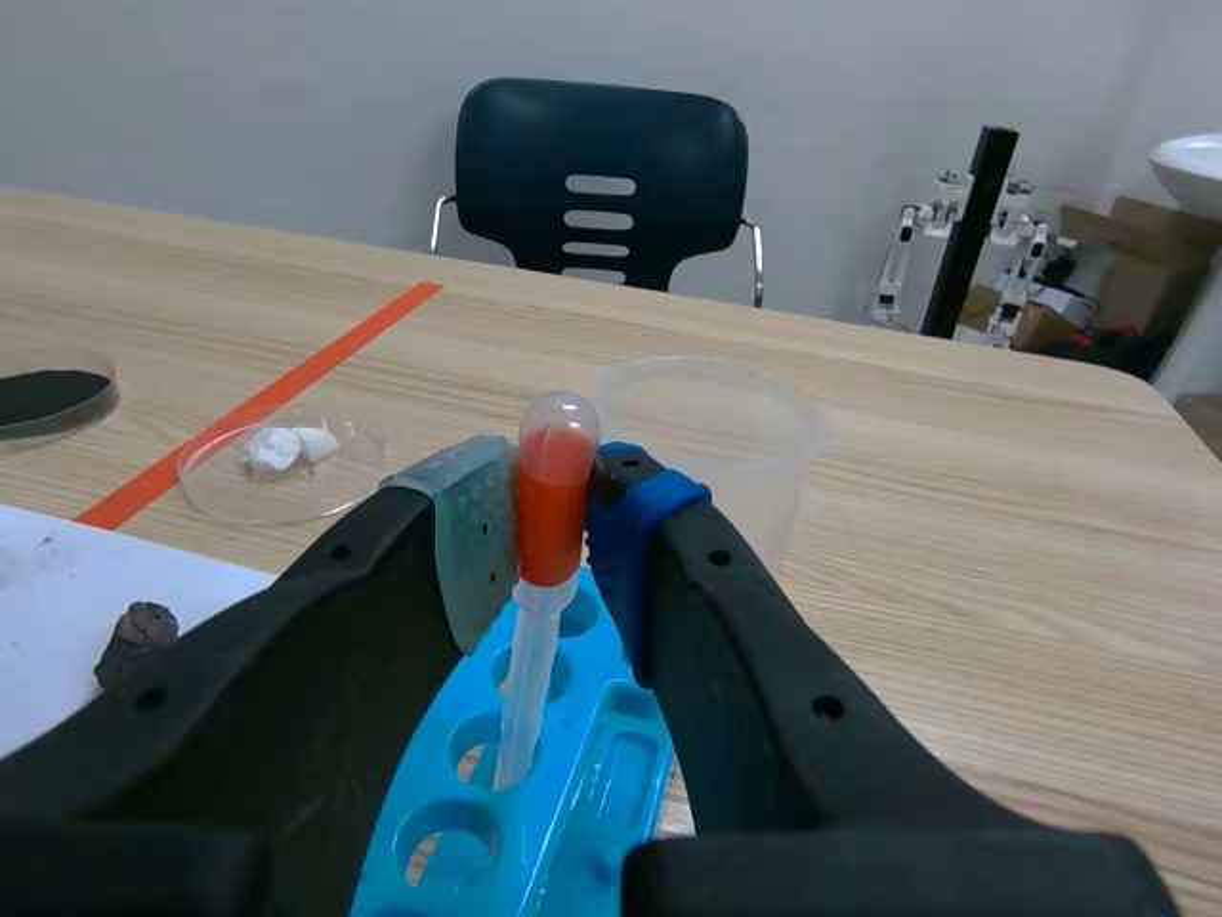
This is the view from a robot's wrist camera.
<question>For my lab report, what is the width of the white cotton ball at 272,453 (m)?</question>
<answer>0.023</answer>
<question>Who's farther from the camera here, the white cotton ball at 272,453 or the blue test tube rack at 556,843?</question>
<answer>white cotton ball</answer>
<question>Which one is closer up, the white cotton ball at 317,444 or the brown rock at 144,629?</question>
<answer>brown rock</answer>
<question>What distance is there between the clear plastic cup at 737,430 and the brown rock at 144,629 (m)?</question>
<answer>0.211</answer>
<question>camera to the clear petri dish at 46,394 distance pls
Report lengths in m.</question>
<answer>0.385</answer>
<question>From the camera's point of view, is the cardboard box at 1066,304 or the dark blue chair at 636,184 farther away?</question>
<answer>cardboard box</answer>
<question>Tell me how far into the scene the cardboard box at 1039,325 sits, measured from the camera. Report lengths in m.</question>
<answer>1.979</answer>
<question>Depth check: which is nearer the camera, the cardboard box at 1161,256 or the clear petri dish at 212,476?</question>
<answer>clear petri dish</answer>
